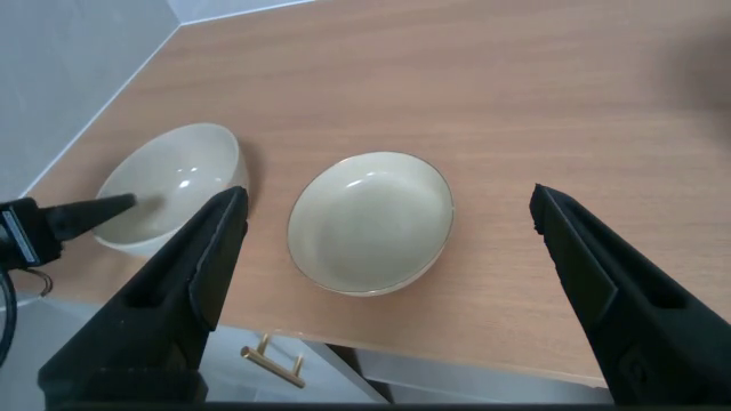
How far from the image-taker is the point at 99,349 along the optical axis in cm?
6.2

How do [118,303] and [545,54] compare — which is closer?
[118,303]

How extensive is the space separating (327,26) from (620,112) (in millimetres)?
488

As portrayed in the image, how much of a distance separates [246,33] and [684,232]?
2.396 ft

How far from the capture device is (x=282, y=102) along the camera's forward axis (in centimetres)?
52.4

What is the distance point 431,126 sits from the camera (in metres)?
0.411

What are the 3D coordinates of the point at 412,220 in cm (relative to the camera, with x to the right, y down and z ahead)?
(4.2, 1.4, 33.0)

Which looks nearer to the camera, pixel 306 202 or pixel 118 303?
pixel 118 303

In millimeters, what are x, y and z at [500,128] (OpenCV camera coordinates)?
(139, -79, 381)

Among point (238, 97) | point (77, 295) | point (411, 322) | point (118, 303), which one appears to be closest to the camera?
point (118, 303)

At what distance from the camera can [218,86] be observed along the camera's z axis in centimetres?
61.3

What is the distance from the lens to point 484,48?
49.2 cm

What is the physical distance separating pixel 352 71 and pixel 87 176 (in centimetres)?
40.4

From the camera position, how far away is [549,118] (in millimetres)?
374

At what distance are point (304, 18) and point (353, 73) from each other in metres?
0.232

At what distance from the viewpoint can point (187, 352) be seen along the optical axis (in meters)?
0.078

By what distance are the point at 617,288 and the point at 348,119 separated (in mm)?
405

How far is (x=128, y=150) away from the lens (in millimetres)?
540

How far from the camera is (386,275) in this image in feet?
0.975

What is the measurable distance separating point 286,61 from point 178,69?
0.796 feet

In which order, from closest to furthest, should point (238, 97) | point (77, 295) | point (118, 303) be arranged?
1. point (118, 303)
2. point (77, 295)
3. point (238, 97)

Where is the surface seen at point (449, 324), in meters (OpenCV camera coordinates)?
(0.060, 0.085, 0.262)

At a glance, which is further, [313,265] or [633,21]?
[633,21]
